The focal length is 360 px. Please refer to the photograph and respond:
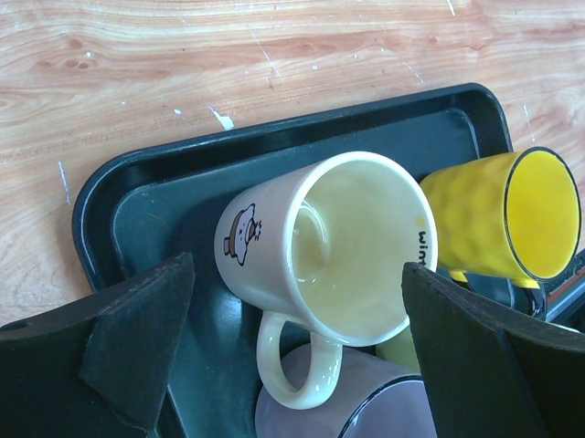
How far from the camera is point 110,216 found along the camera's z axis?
184 mm

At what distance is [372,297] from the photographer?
18.0 cm

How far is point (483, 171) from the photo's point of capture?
0.771 feet

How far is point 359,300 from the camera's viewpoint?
0.603 ft

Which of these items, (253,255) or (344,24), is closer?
(253,255)

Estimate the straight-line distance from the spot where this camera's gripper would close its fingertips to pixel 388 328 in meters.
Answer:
0.048

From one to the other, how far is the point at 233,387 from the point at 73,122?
0.172 m

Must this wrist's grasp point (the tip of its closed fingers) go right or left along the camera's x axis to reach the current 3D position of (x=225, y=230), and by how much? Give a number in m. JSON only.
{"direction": "left", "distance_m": 0.039}

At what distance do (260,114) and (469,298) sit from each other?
0.571 ft

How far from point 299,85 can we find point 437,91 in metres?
0.112

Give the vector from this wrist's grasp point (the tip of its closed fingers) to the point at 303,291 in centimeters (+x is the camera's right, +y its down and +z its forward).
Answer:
(0.4, 2.5, 7.6)

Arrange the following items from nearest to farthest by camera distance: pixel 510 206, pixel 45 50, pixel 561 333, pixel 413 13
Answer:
pixel 561 333 < pixel 45 50 < pixel 510 206 < pixel 413 13

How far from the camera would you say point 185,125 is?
8.15 inches

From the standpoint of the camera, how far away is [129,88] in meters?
0.194

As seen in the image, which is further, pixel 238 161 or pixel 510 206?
pixel 510 206

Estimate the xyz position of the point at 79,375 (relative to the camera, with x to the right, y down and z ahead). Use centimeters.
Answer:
(-4.6, 3.2, 7.4)

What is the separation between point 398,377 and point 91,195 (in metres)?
0.164

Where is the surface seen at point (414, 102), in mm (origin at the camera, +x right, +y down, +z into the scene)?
(87, -90, 266)

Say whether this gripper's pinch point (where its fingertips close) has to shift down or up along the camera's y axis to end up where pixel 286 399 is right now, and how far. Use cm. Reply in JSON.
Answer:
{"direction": "down", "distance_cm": 6.4}

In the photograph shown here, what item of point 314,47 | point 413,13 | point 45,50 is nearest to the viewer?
point 45,50

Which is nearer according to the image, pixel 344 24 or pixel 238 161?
pixel 238 161

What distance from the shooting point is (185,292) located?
0.460 feet

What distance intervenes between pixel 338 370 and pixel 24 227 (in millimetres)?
162

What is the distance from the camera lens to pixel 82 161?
0.182 m

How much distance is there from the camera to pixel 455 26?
1.067 feet

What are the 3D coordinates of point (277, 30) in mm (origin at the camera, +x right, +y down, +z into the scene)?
(-14, -129, 238)
